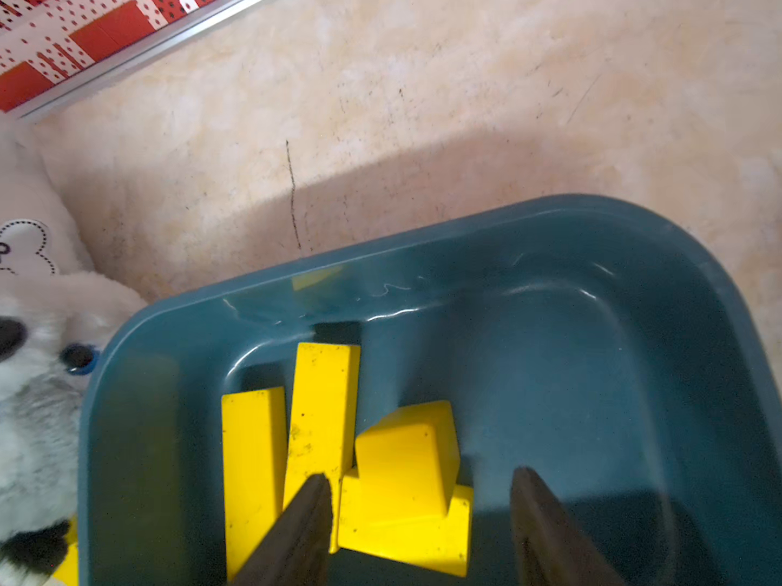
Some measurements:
Which way — right or left — should the gripper move to line up with the yellow block at (253, 412)?
left
Across the image, toward the yellow block at (253, 412), which way does the teal bin at (556, 312) need to go? Left or right?
left
relative to the yellow block at (253, 412), is the teal bin at (556, 312) down or up in the photo
up
